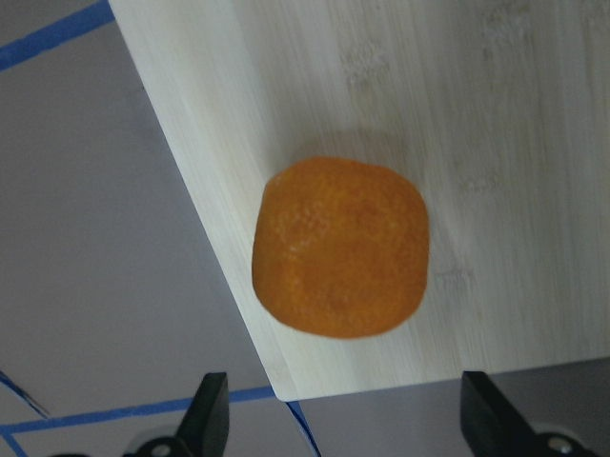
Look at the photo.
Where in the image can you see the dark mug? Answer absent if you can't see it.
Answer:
absent
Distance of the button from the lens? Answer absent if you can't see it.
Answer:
absent
